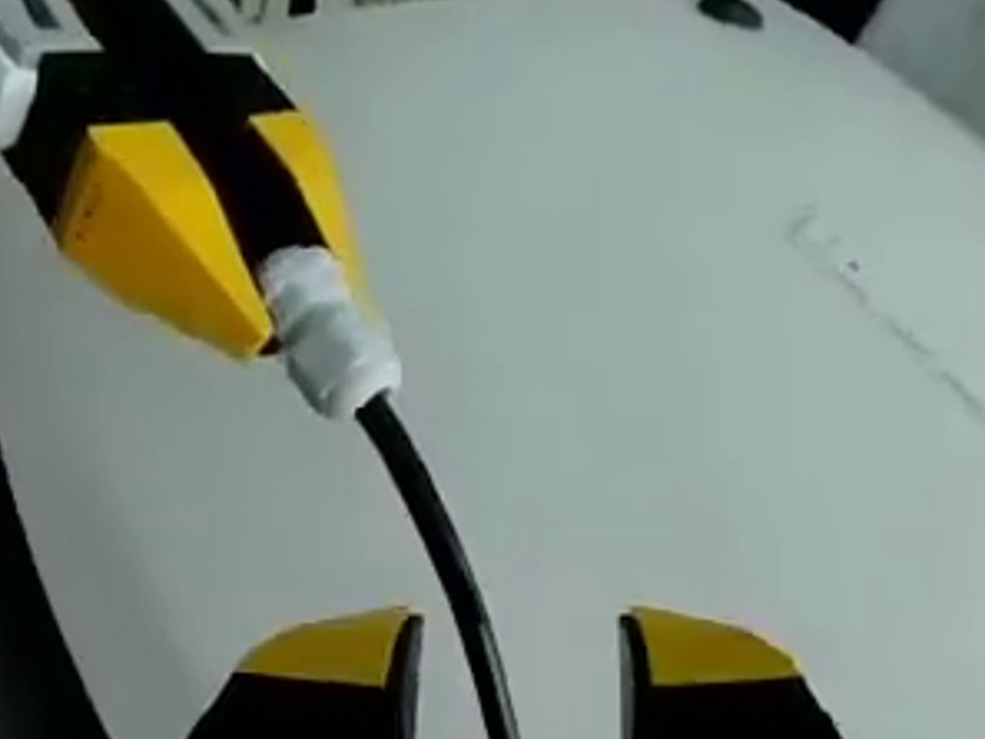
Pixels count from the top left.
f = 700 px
The gland at <323, 329> has a width of 2 centimeters.
